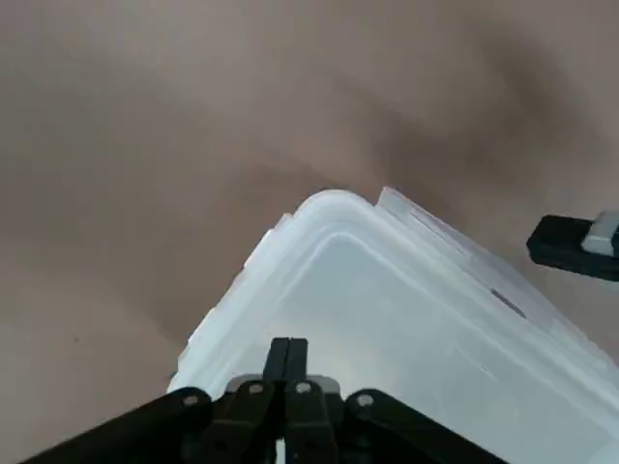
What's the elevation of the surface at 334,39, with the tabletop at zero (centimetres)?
0.0 cm.
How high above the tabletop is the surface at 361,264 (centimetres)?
6.0 cm.
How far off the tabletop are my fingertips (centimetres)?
13.9 cm.
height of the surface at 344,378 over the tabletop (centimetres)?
4.5 cm.
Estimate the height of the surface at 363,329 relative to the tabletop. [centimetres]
5.1 cm.
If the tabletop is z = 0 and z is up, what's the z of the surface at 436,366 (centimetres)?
4.9 cm.
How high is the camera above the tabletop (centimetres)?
28.3 cm.
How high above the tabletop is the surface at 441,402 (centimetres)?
4.6 cm.
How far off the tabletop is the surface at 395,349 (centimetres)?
4.9 cm.
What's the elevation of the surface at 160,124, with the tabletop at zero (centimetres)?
0.0 cm.
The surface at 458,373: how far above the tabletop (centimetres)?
5.1 cm.
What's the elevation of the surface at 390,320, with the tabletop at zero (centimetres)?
5.4 cm.
